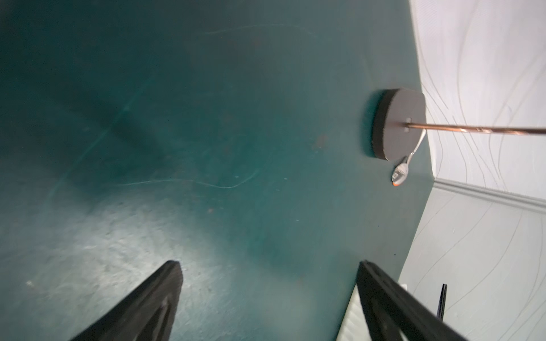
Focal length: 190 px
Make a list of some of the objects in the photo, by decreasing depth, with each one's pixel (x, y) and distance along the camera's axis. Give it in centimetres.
silver spoon: [400, 173]; 43.8 cm
brown round base with copper rod: [397, 128]; 33.9 cm

